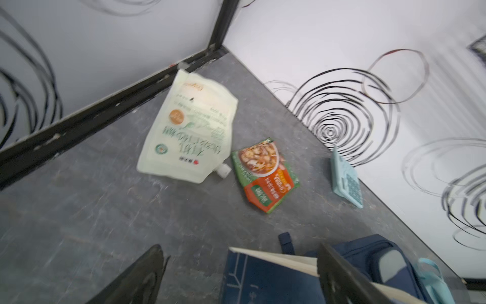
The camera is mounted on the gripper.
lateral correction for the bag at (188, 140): left
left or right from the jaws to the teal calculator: right
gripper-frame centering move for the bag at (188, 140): left: 89 mm; down: 25 mm
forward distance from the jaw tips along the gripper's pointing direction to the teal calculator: 295 mm
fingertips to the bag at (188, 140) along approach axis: 214 mm
